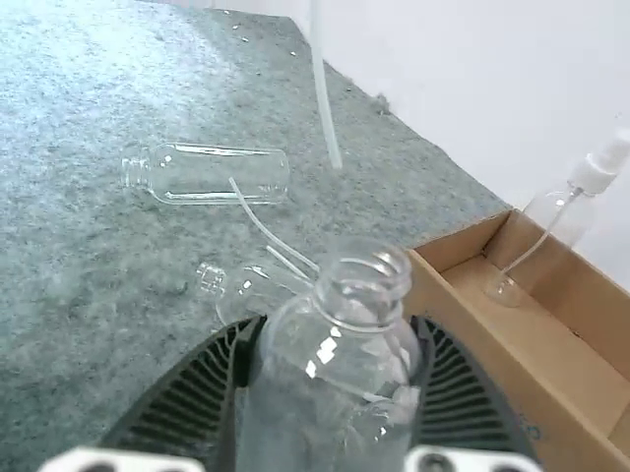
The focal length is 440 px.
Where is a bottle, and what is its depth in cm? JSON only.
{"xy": [331, 397], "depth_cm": 10.6}
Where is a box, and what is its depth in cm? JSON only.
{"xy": [556, 351], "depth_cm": 32.7}
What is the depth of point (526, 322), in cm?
34.0
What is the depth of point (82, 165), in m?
0.31
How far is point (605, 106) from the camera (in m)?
0.41
